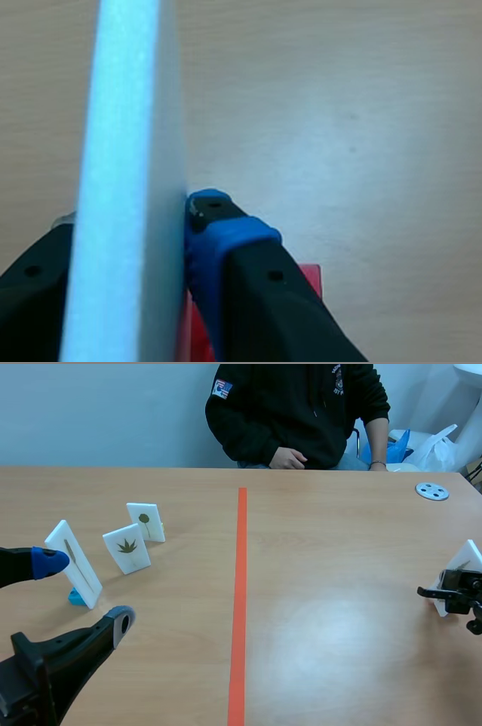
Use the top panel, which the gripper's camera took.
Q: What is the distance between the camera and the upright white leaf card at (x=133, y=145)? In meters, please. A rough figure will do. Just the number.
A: 0.07
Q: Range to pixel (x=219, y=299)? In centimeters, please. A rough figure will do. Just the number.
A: 10
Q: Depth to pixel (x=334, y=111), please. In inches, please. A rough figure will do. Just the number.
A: 8
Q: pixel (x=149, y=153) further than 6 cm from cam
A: Yep
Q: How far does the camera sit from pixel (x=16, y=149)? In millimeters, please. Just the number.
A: 197
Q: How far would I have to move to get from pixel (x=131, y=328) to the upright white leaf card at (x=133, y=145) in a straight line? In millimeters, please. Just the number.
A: 24
